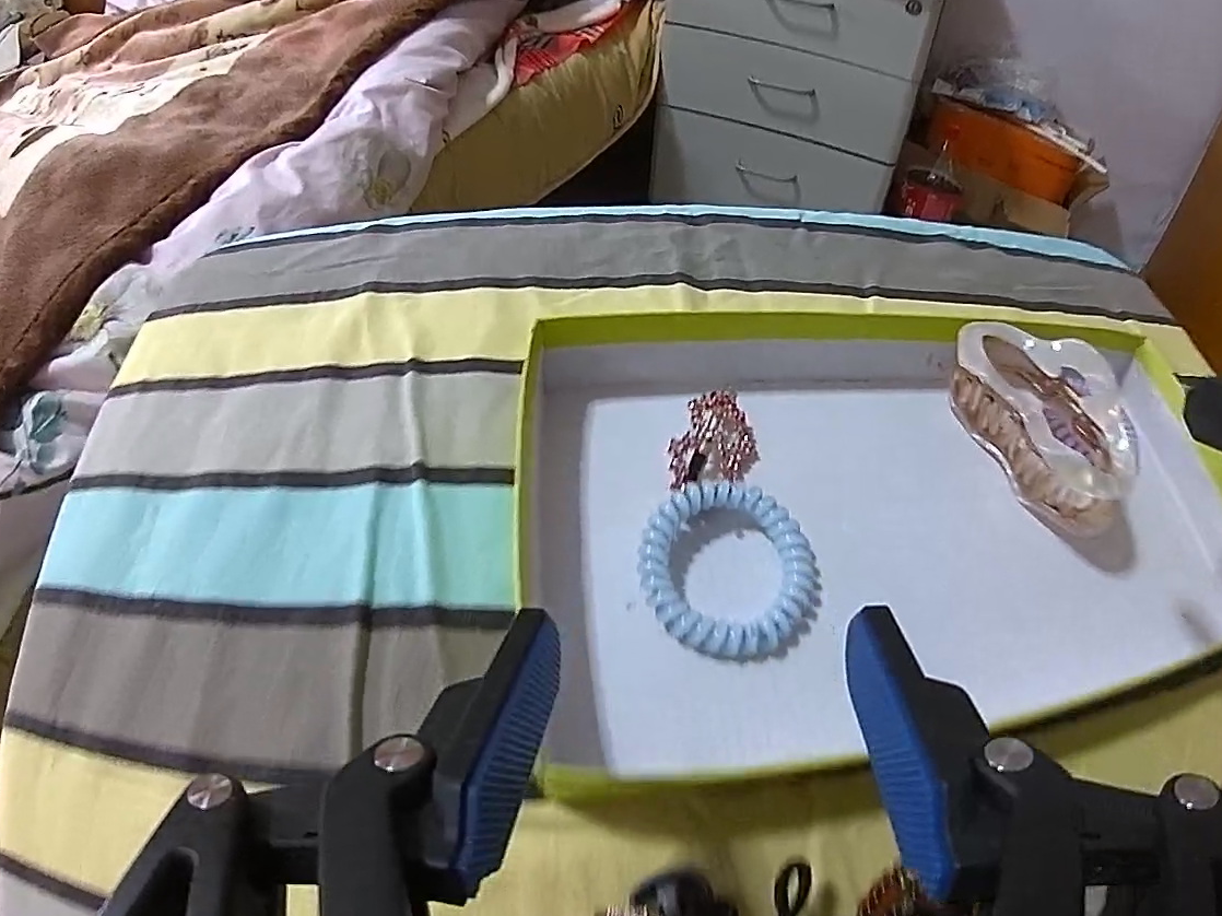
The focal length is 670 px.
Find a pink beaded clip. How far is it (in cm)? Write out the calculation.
Position in the image: (713, 438)
Endpoints: (669, 444), (754, 432)
Size in the image = √((754 − 669)² + (444 − 432)²) = 86 px
Real size ≈ 3.0 cm
Depth = focal length × real size / size in the image = 670 × 3.0 / 86 = 23.4 cm
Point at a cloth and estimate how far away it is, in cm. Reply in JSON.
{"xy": [273, 529], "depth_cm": 19.2}
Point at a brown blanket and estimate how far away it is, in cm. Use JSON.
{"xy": [164, 136], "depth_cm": 46.0}
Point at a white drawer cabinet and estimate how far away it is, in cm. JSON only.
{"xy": [798, 70], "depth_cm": 85.1}
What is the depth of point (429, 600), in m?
0.185
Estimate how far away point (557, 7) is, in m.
0.821
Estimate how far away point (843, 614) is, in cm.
19.9
